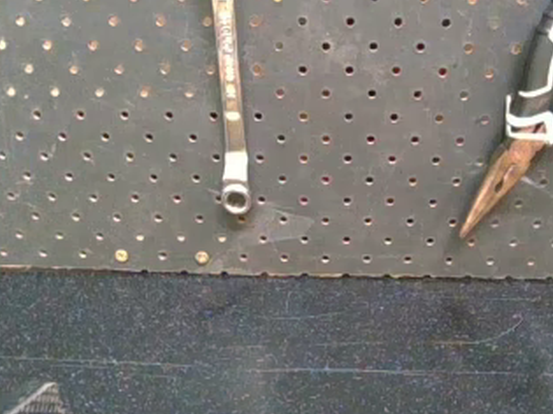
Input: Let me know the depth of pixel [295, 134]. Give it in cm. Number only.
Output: 33.6
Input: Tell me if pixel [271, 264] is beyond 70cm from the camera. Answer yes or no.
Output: No.
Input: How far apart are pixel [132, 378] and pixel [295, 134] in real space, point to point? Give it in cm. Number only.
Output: 16.1
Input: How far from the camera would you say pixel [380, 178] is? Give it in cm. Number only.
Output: 34.0
